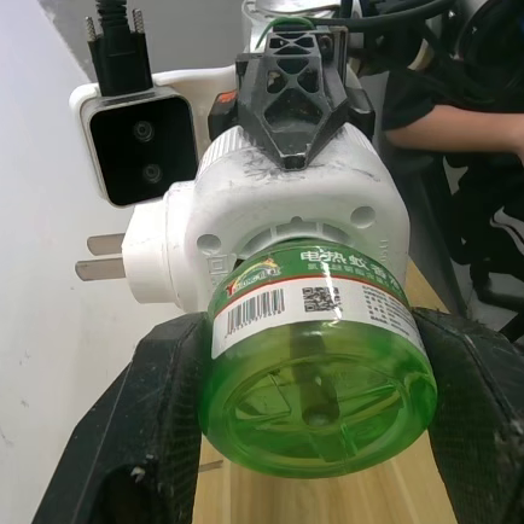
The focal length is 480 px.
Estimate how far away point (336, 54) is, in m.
0.17
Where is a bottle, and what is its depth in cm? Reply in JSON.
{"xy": [320, 389], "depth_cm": 8.0}
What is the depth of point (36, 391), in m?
0.32
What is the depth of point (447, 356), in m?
0.08
